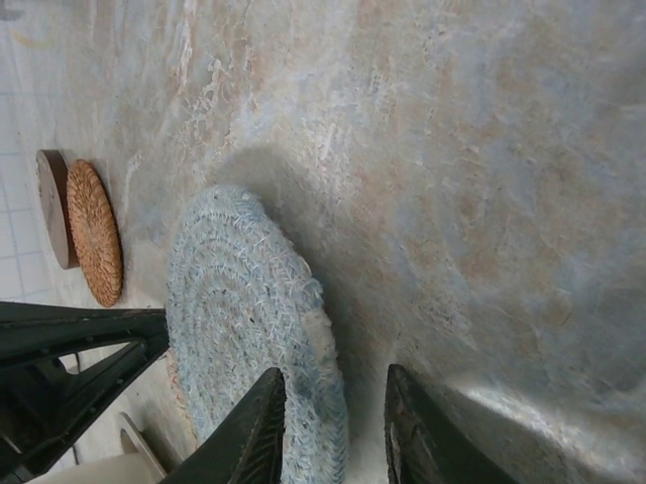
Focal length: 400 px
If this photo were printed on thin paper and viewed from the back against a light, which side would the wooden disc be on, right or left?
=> right
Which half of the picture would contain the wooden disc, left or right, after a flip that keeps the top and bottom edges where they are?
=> right
